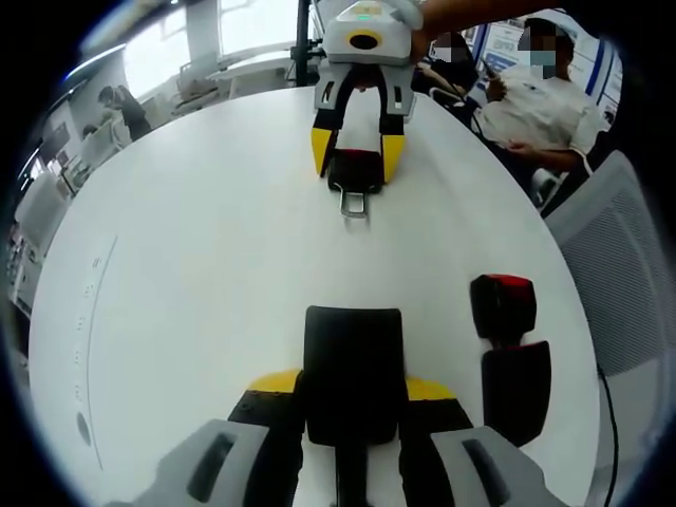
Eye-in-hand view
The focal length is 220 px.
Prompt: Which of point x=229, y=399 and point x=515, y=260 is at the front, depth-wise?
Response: Point x=229, y=399, it seems.

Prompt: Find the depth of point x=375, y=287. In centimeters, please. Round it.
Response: Roughly 16 centimetres from the viewpoint.

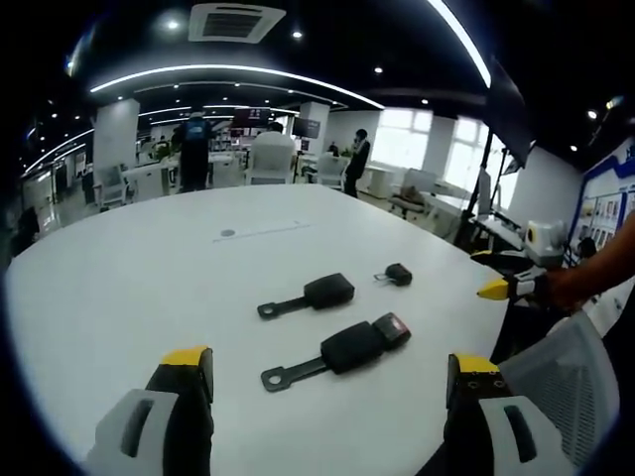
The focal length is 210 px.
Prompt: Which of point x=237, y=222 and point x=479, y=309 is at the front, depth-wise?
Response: Point x=479, y=309, it seems.

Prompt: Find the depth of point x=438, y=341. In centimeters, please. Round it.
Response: Roughly 28 centimetres from the viewpoint.

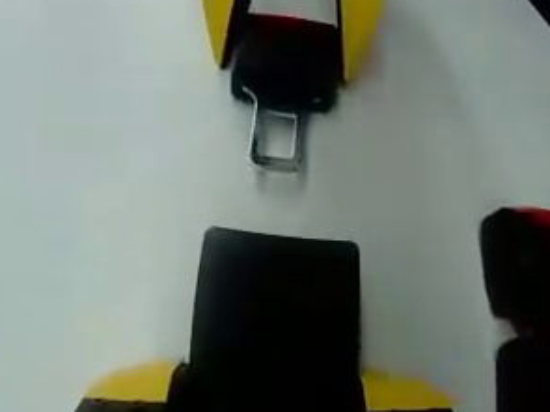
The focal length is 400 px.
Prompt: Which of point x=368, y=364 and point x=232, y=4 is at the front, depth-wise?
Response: Point x=368, y=364, it seems.

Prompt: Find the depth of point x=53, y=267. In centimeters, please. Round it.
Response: Roughly 14 centimetres from the viewpoint.

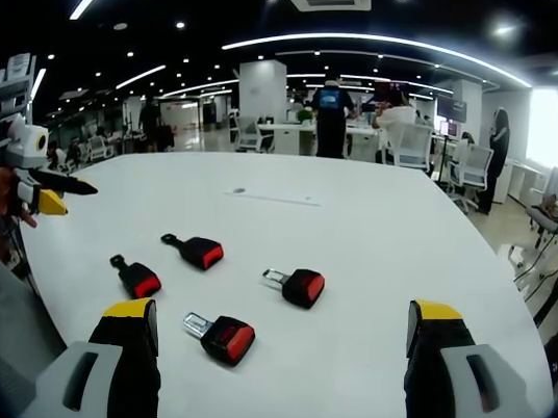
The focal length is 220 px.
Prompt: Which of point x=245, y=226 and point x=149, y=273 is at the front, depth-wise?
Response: Point x=149, y=273, it seems.

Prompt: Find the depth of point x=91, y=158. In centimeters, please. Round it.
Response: Roughly 305 centimetres from the viewpoint.

